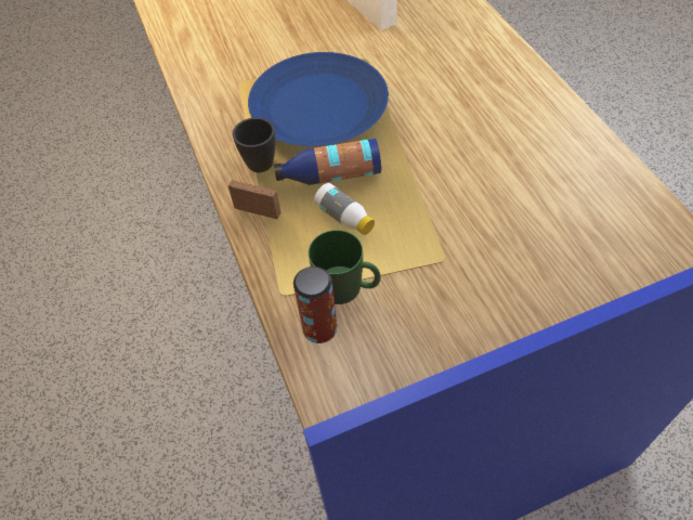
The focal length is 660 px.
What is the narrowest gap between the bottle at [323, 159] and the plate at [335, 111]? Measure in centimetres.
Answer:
approx. 1.5 cm
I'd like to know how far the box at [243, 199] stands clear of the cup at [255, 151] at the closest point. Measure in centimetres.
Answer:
approx. 6.3 cm
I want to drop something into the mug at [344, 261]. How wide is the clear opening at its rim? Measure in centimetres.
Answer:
approx. 7.9 cm
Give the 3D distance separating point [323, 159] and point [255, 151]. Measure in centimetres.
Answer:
approx. 12.0 cm
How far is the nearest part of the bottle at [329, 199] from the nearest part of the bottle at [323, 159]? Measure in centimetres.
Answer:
approx. 1.7 cm
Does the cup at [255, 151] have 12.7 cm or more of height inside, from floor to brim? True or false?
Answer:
false
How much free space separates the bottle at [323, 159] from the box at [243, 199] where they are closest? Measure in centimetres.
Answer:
approx. 4.6 cm
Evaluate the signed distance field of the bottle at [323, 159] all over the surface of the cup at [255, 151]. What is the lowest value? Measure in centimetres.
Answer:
approx. 2.0 cm
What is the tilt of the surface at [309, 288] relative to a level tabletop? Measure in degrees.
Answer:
approx. 2 deg
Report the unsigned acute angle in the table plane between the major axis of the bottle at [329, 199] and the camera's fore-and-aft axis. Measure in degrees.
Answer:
approx. 42 deg
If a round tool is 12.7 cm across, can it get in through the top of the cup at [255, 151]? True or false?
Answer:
false
